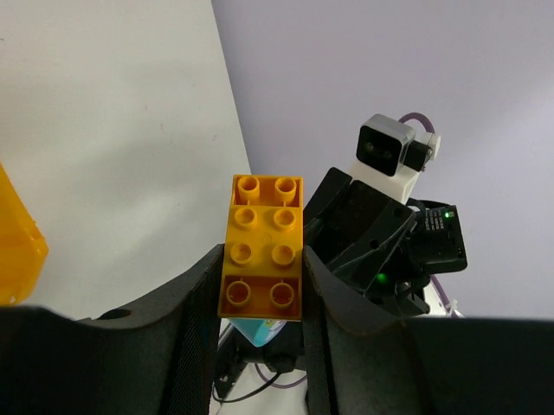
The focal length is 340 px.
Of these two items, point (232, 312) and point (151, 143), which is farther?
point (151, 143)

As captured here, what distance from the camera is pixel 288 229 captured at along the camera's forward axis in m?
0.135

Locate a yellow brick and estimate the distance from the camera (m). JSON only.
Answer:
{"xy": [264, 246], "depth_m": 0.134}

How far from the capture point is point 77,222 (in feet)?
1.211

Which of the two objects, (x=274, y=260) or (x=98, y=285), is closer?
(x=274, y=260)

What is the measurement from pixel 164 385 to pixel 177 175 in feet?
1.632

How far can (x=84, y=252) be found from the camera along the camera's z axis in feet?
1.225

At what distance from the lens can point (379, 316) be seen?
0.247 ft

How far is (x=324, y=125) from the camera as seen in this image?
2.424 feet

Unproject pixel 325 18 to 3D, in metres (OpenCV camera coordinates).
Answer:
(0.098, -0.380, 0.667)

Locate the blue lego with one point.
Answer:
[260,330]

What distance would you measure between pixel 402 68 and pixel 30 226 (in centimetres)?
65.9

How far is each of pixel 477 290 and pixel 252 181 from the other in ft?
2.617

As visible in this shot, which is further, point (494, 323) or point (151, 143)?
point (151, 143)

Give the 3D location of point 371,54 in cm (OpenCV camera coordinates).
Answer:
(19.0, -30.6, 66.4)

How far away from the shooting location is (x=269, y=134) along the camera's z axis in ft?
2.569

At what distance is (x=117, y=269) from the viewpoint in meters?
0.413

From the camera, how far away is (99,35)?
42.0cm

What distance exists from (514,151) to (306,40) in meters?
0.463
